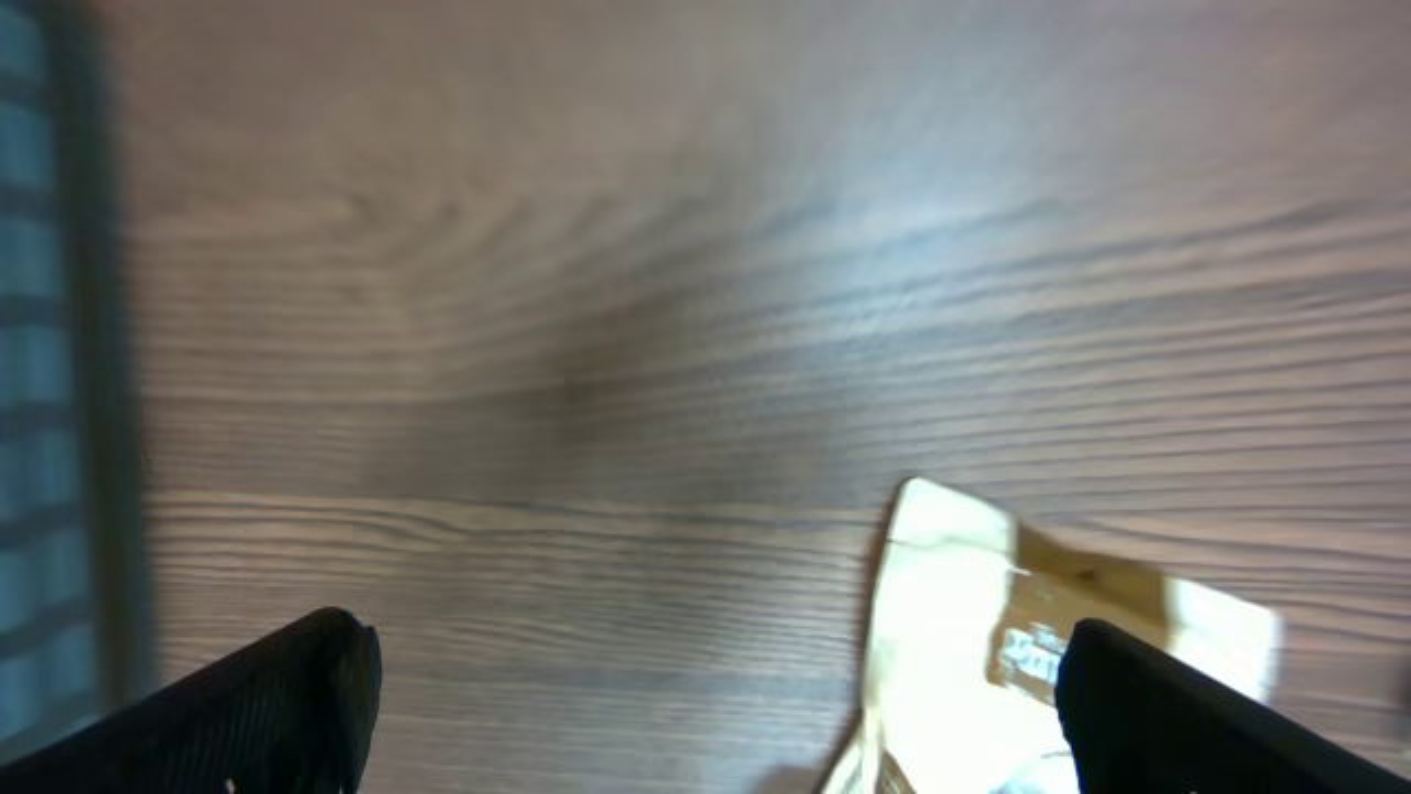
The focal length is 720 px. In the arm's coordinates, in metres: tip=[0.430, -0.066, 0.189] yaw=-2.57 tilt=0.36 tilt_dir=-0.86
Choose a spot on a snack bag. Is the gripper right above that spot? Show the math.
Snack bag: pixel (1037, 640)
Spot straight below the gripper: (734, 438)
Error right in the picture ≈ 0.113 m
Error up in the picture ≈ -0.069 m
Picture right, in the arm's axes = (cos(yaw), sin(yaw)) = (cos(-2.57), sin(-2.57)) = (-0.841, -0.541)
Picture up, in the arm's axes = (-sin(yaw), cos(yaw)) = (0.541, -0.841)
Move = error right · picture right + error up · picture up = 0.113 · (-0.841, -0.541) + (-0.069) · (0.541, -0.841) = (-0.132, -0.003) m
Target = tip + move = (0.430, -0.066) + (-0.132, -0.003) = (0.298, -0.069) m
Length of the move = √((-0.132)² + (-0.003)²) = 0.132 m
Lined up (within 0.02 m)? 0.132 ≥ 0.02, so no
